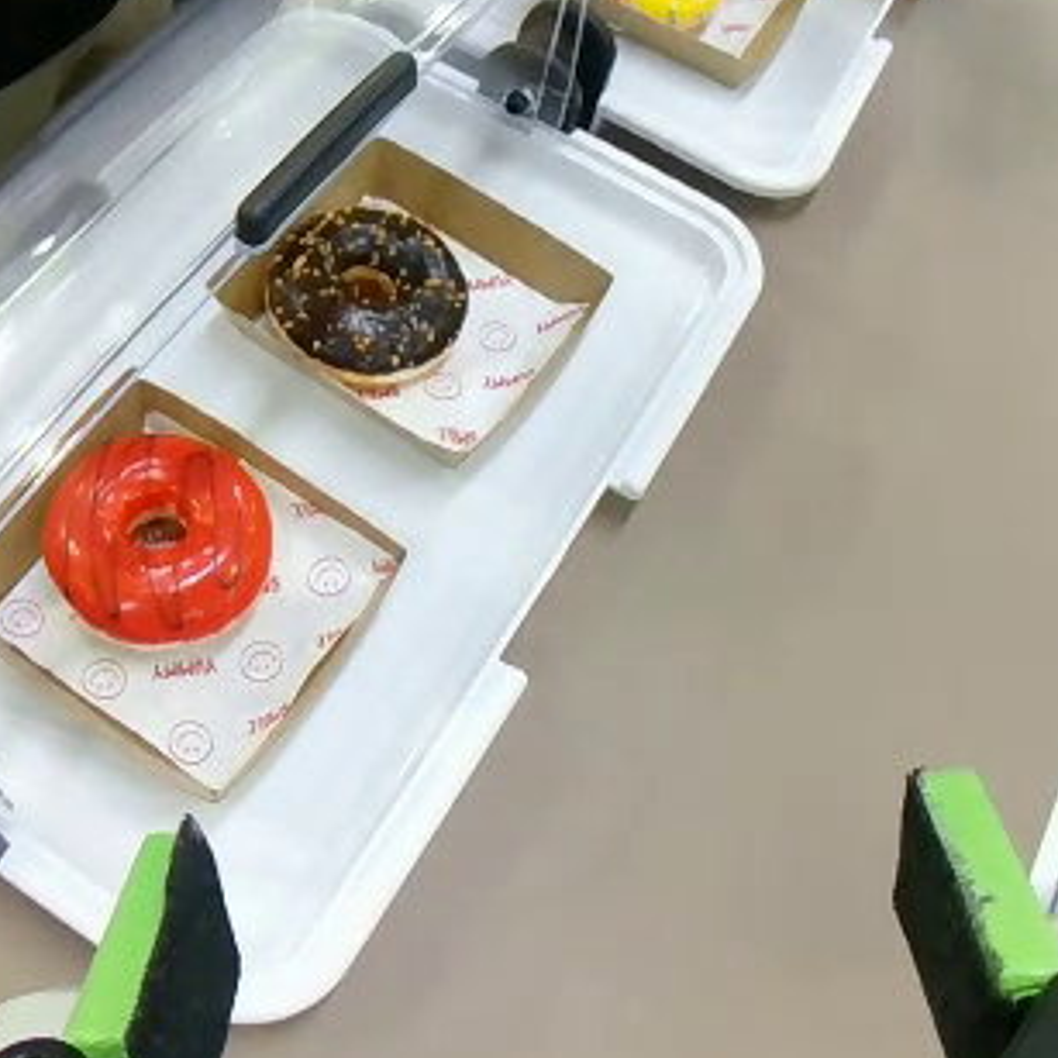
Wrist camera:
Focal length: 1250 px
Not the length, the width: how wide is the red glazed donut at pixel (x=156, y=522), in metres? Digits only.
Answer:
0.091
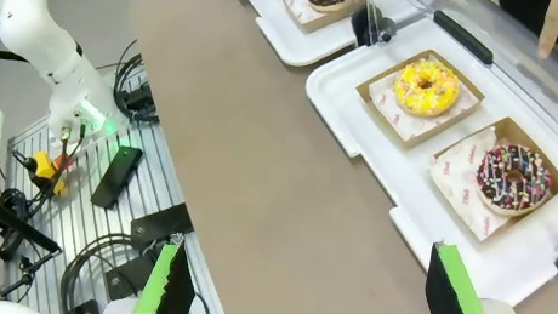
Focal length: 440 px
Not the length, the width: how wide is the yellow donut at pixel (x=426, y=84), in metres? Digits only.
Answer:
0.095
